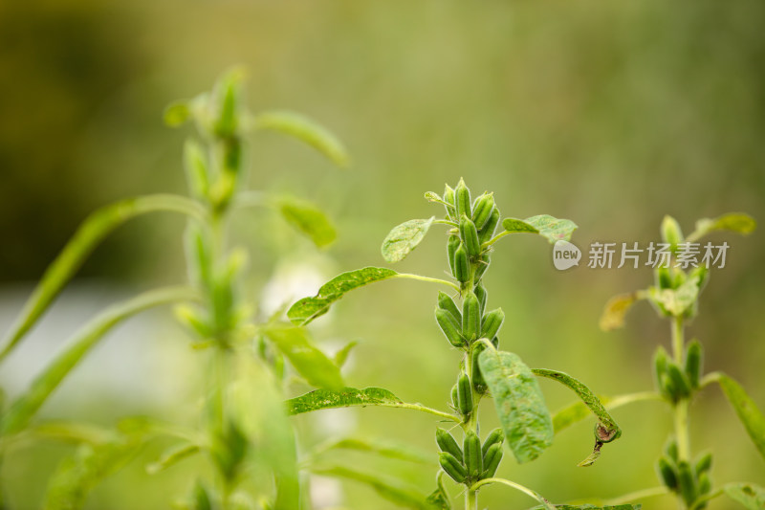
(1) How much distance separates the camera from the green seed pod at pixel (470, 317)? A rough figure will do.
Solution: 48 centimetres
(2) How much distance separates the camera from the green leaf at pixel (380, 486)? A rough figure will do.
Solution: 56 centimetres
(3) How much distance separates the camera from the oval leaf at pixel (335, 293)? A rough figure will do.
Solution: 48 centimetres
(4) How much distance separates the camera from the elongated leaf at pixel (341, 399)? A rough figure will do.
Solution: 49 centimetres
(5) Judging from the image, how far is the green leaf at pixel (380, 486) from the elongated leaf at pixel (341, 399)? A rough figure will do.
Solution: 9 centimetres
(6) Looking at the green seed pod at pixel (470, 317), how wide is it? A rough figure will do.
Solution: 1 centimetre
